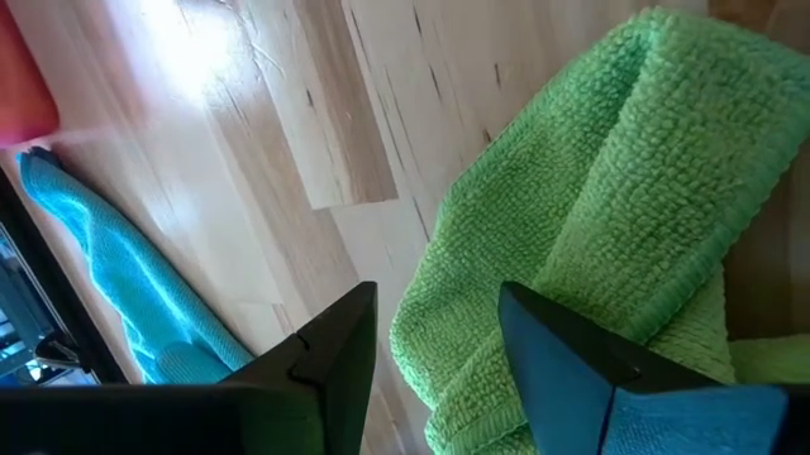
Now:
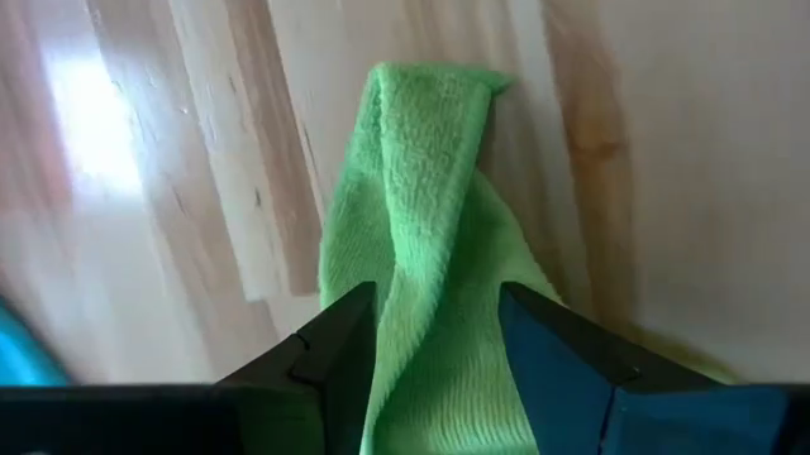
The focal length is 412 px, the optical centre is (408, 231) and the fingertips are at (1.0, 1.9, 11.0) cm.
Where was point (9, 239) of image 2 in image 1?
[109, 153]
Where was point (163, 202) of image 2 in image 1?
[222, 108]
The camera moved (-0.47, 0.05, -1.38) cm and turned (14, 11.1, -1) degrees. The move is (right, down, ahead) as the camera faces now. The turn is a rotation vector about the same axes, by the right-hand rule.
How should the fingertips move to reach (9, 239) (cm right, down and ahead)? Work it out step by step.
Match in image 1: (109, 153)
Lens distortion: small
Corrected for the turn = (109, 153) rotated by (-14, -11.1, 1) degrees = (-26, 243)
Disparity in x = -26 − 9 = -35 px
Pixels from centre = -26 − 408 = -434 px
Depth = (focal length × move right − pixels from centre × move ahead) ÷ disparity = (412 × (-0.47) − (-434) × (-1.38)) ÷ (-35) = (-193.64 − 598.92) ÷ (-35) = -792.56 ÷ (-35) = 22.6 cm
Right of the camera ≈ -22.2 cm
Down from the camera ≈ 0.5 cm
From the fingertips = (right, down, depth) − fingertips = (-22.2, 0.5, 22.6) − (1.0, 1.9, 11.0) = (-23.2, -1.4, 11.6) cm
Is that point where the fingertips would close? no
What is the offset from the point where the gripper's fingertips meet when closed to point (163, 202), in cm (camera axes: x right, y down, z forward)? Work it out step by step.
Match in image 1: (222, 108)
Lens distortion: small
Corrected for the turn = (222, 108) rotated by (-14, -11.1, 1) degrees = (128, 201)
Disparity in x = 128 − 163 = -35 px
Pixels from centre = 128 − 408 = -280 px
Depth = (focal length × move right − pixels from centre × move ahead) ÷ disparity = (412 × (-0.47) − (-280) × (-1.38)) ÷ (-35) = (-193.64 − 386.4) ÷ (-35) = -580.04 ÷ (-35) = 16.6 cm
Right of the camera = (x − centre x) × depth ÷ focal length = (163 − 408) × 16.6 ÷ 412 = -9.9 cm
Down from the camera = (y − centre y) × depth ÷ focal length = (202 − 231) × 16.6 ÷ 412 = -1.2 cm
From the fingertips = (right, down, depth) − fingertips = (-9.9, -1.2, 16.6) − (1.0, 1.9, 11.0) = (-10.9, -3.1, 5.6) cm
Is that point where the fingertips would close? no
